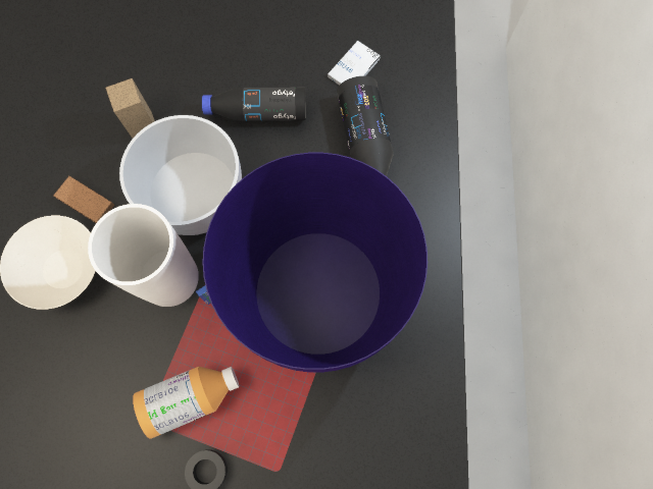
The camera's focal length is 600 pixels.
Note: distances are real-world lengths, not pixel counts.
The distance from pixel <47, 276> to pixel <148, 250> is 0.162 m.
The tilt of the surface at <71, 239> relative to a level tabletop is 47°.
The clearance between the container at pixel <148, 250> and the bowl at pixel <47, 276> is 0.043 m.
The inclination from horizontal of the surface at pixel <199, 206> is 0°.
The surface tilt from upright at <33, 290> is 42°.
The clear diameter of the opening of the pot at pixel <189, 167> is 0.158 m.
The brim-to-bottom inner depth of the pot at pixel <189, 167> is 0.090 m.
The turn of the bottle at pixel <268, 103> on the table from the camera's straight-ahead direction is 90°.
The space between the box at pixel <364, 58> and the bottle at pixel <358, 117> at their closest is 0.010 m.
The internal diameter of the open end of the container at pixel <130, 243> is 0.094 m.
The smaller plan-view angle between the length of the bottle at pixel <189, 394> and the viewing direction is 68°.
